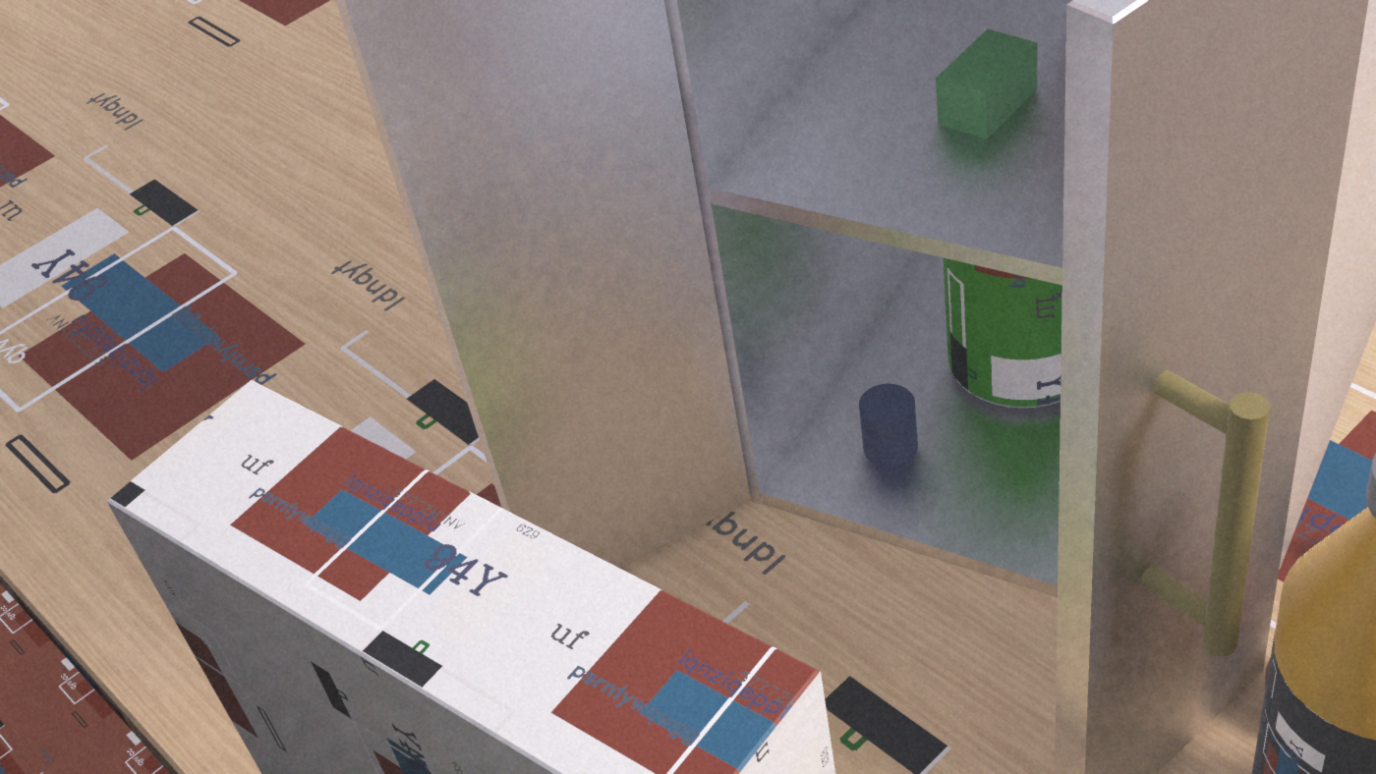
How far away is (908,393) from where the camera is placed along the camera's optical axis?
786mm

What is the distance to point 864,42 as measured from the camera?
2.390ft

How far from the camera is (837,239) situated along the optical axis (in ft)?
2.624

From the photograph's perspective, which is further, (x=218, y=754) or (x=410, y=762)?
(x=218, y=754)

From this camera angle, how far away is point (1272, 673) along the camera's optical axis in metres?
0.554

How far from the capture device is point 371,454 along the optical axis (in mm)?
464

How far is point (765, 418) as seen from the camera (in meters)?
0.778

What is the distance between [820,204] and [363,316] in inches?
14.76

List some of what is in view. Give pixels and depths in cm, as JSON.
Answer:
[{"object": "block", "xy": [987, 83], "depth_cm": 65.6}]

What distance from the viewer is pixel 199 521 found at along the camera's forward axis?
1.491 feet

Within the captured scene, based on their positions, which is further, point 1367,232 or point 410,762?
point 1367,232

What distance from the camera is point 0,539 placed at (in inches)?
33.72

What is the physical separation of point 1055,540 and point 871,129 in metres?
0.206

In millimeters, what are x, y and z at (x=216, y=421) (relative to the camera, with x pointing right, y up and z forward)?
(-135, -10, 482)

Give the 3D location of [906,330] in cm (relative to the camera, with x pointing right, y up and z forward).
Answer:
(11.2, 2.9, 86.0)

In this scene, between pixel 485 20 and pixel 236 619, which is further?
pixel 485 20

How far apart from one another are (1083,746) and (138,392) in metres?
0.563

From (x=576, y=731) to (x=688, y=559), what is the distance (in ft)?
1.296
